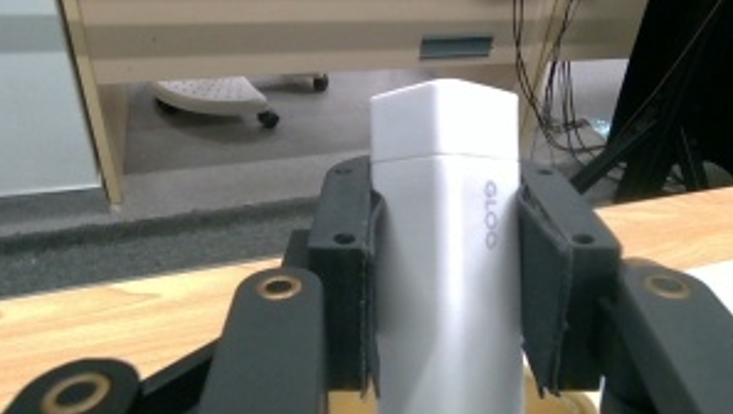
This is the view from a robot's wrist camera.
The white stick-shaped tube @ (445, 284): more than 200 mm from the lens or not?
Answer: No
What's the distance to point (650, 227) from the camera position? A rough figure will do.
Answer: Approx. 432 mm
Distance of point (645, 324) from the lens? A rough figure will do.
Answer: Approx. 64 mm
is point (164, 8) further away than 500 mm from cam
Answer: Yes
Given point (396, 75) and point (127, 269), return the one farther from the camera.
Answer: Point (396, 75)
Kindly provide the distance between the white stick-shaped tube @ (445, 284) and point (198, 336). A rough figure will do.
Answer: Approx. 261 mm
